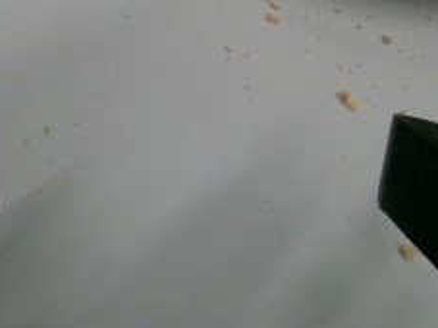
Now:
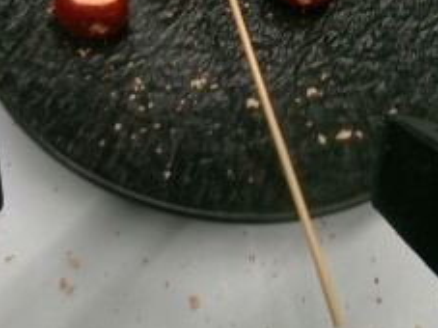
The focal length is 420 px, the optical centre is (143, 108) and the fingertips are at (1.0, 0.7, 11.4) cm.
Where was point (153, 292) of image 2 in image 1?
[348, 30]
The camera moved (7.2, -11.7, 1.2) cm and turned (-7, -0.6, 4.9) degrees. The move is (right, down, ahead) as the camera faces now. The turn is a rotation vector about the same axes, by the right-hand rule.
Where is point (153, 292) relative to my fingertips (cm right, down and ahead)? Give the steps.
Same point in image 1: (348, 30)
Lens distortion: small
Without the rotation = (348, 30) rotated by (7, 0.6, -4.9) degrees = (351, -43)
Shift in y = -43 - 292 = -335 px
Pixels from centre = -43 - 108 = -151 px
Depth = (focal length · move down - pixels from centre · move ahead) / shift = (420 · (-11.7) - (-151) · 1.2) / (-335) = (-4914 - (-181.2)) / (-335) = -4732.8 / (-335) = 14.1 cm
Right of the camera = (x - centre x) · depth / focal length = (153 - 143) · 14.1 / 420 = 0.3 cm
Down from the camera = (y - centre y) · depth / focal length = (292 - 108) · 14.1 / 420 = 6.2 cm
Offset = (right, down, depth) - fingertips = (0.3, 6.2, 14.1) - (1.0, 0.7, 11.4) = (-0.7, 5.5, 2.7) cm
Between the fingers? no
